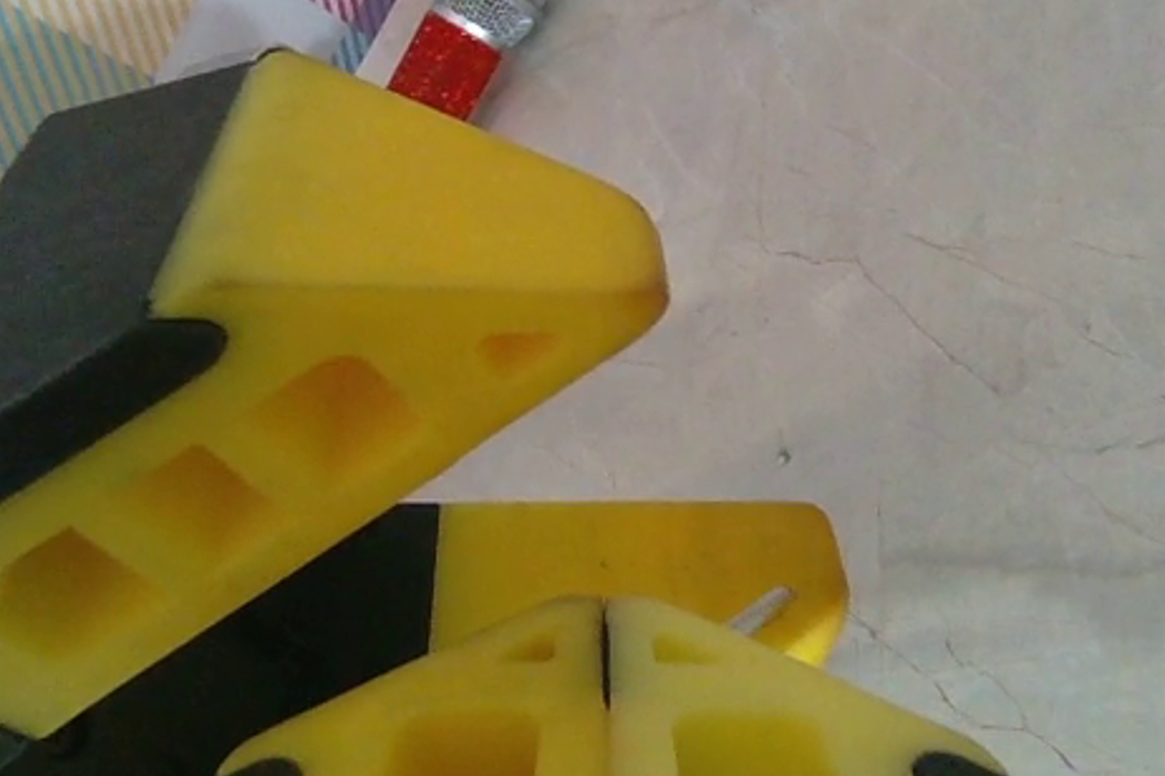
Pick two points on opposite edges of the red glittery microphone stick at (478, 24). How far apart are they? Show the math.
Real size ≈ 4.1 cm
Endpoints: (431, 5), (520, 41)
Apparent size = √((520 - 431)² + (41 - 5)²) = 96 px
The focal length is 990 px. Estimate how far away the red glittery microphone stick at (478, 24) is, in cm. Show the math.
Depth = focal length · real size / apparent size = 990 · 4.1 / 96 = 42.3 cm
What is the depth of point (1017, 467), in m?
0.236
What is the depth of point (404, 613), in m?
0.141
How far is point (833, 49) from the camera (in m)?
0.325
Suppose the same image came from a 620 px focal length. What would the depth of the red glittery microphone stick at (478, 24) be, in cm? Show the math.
Depth = focal length · real size / apparent size = 620 · 4.1 / 96 = 26.5 cm
